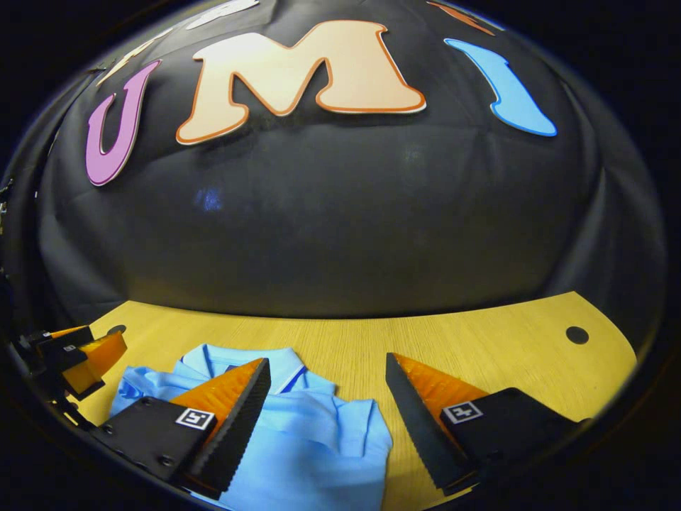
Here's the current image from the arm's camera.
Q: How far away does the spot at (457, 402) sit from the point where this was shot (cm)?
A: roughly 7.1 cm
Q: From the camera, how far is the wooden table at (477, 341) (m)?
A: roughly 0.255 m
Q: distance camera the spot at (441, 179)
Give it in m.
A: roughly 0.263 m
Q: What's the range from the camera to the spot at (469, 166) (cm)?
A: roughly 25.4 cm
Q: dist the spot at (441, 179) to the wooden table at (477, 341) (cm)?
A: roughly 25.4 cm
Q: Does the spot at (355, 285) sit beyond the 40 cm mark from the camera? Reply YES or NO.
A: NO
